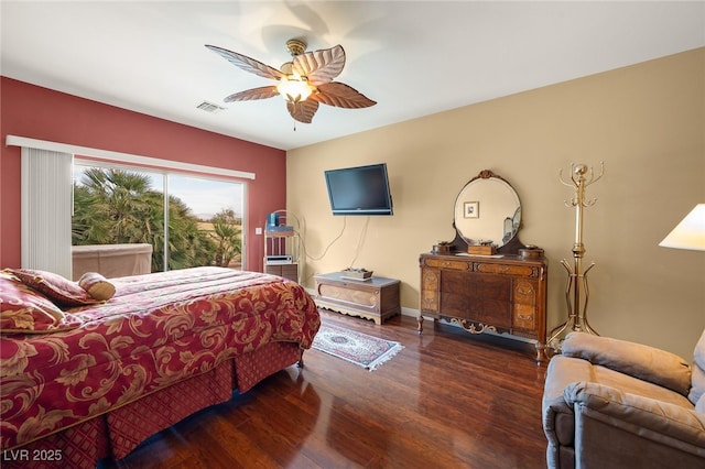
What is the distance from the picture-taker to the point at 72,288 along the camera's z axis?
183 centimetres

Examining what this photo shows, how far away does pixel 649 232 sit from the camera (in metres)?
2.54

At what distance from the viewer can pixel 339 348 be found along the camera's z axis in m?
2.98

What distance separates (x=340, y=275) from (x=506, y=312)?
7.26 feet

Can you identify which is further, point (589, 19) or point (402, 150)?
point (402, 150)

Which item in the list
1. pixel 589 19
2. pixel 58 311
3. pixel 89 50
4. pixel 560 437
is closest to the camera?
pixel 560 437

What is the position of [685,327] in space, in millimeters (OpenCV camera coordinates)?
(2758, 770, 2414)

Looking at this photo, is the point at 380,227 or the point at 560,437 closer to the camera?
the point at 560,437

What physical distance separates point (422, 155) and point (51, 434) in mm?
3934

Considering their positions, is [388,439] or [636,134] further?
[636,134]

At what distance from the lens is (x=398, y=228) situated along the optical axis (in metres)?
4.11

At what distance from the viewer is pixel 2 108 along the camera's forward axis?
8.94 ft

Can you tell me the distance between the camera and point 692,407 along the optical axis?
4.48 ft

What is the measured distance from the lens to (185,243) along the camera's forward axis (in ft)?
13.7

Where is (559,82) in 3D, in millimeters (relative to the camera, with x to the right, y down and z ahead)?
(2058, -1520, 2906)

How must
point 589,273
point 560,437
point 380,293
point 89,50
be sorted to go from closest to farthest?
point 560,437 → point 89,50 → point 589,273 → point 380,293

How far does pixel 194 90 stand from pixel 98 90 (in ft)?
3.26

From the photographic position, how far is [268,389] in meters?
2.26

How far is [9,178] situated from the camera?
2770mm

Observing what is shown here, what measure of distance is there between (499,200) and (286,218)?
3622mm

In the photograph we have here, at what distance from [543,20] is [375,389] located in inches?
115

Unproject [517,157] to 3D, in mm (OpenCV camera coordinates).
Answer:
(1806, -840, 3199)

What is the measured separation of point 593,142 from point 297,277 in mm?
4175
